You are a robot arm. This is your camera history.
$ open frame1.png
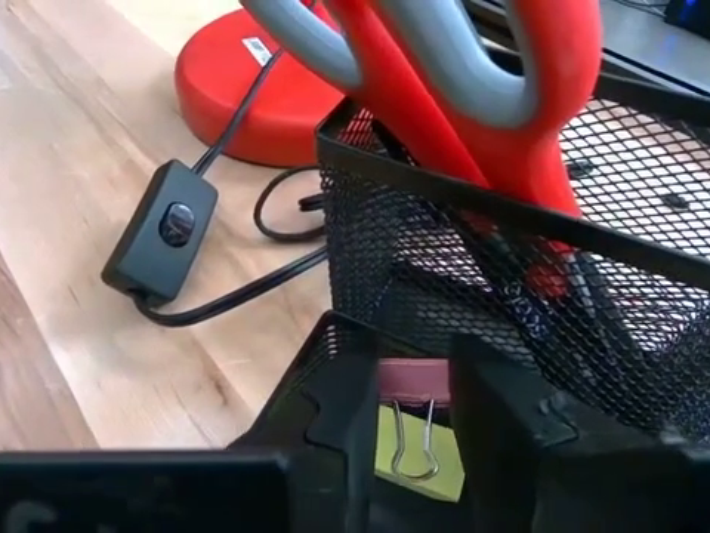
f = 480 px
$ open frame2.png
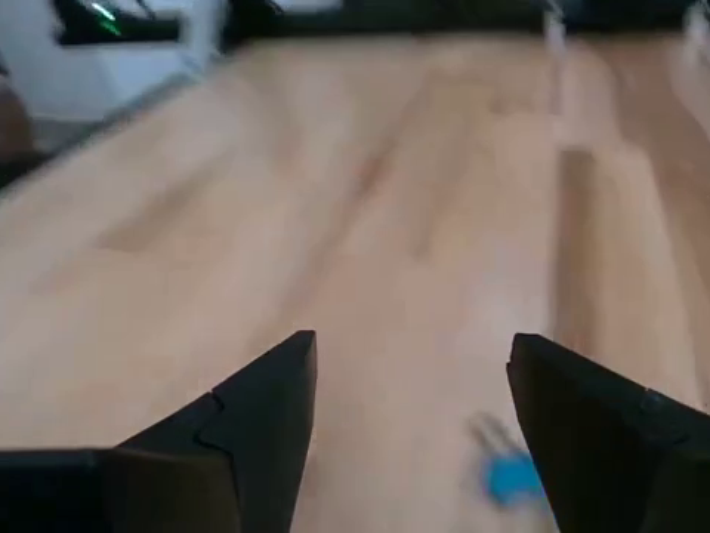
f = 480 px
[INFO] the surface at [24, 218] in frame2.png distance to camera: 27.7 cm
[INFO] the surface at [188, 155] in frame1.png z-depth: 25.6 cm
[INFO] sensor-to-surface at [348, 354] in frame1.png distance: 9.1 cm
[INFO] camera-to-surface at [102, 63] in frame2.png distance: 56.6 cm
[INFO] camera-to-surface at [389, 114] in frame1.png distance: 9.5 cm
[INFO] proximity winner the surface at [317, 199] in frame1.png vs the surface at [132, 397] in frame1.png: the surface at [132, 397] in frame1.png
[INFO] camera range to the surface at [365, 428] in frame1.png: 7.5 cm
